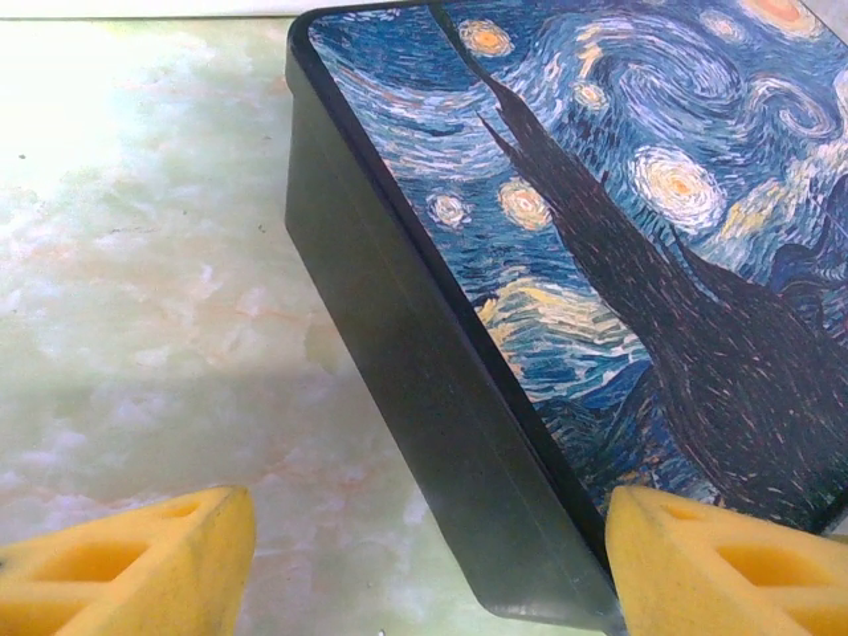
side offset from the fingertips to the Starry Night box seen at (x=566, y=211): right: 3.5 cm
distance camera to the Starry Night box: 13.6 cm
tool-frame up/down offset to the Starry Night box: up: 3.0 cm
